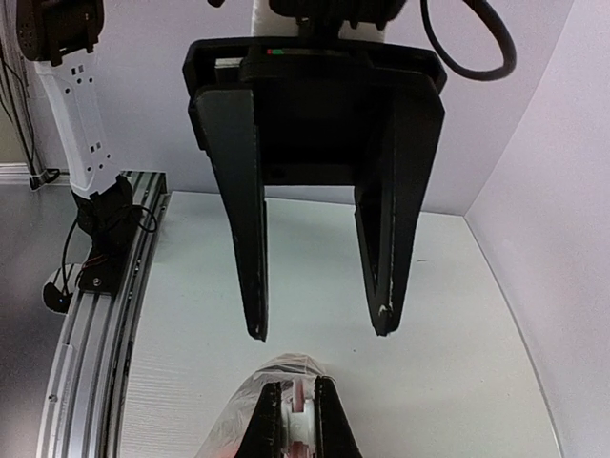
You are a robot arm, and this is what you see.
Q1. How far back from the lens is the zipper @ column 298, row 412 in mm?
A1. About 77 millimetres.

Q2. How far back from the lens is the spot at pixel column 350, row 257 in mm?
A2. About 610 millimetres.

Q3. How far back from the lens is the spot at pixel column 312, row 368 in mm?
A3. About 436 millimetres.

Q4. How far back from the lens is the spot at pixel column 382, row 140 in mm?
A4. About 109 millimetres.

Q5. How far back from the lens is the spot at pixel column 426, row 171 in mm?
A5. About 99 millimetres.

